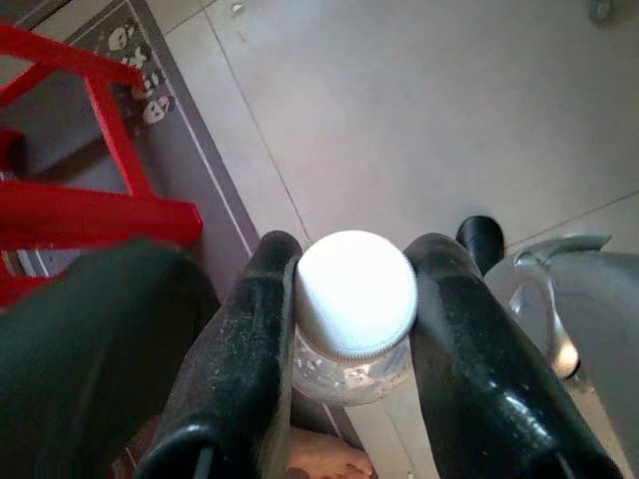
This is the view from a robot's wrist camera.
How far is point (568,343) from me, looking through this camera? 28.2cm
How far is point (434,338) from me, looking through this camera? 7.0cm
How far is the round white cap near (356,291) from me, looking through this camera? 8.2cm
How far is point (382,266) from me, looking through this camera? 8.4cm
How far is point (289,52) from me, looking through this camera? 67.8cm
